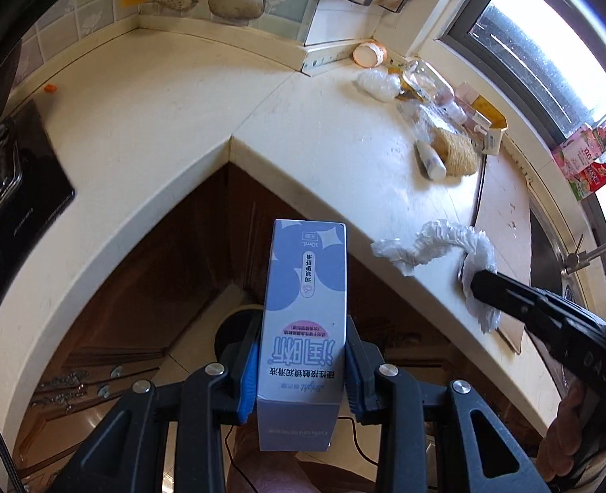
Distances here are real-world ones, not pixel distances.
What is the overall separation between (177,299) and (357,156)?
0.450 m

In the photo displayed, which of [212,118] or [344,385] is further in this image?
[212,118]

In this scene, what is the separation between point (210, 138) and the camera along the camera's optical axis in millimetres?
220

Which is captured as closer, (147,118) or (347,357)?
(347,357)

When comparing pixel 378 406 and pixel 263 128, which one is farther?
pixel 263 128

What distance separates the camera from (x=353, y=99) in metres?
0.309

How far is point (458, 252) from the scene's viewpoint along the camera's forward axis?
24.5 centimetres

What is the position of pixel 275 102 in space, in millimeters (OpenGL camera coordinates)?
(-32, 174, -264)

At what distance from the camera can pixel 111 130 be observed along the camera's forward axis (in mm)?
198

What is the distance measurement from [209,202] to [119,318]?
0.725 ft

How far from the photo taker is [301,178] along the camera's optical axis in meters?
0.225

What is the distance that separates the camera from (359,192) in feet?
0.775

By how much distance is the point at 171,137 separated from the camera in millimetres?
210

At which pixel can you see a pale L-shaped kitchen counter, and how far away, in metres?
(146, 141), 0.202 metres

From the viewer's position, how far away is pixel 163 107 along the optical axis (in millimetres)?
225

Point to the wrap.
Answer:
(446, 233)

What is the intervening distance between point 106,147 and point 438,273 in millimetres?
374

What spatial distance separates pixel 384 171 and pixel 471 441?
26.2 centimetres

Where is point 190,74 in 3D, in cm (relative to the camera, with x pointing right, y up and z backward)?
(-15.3, 24.2, -25.9)
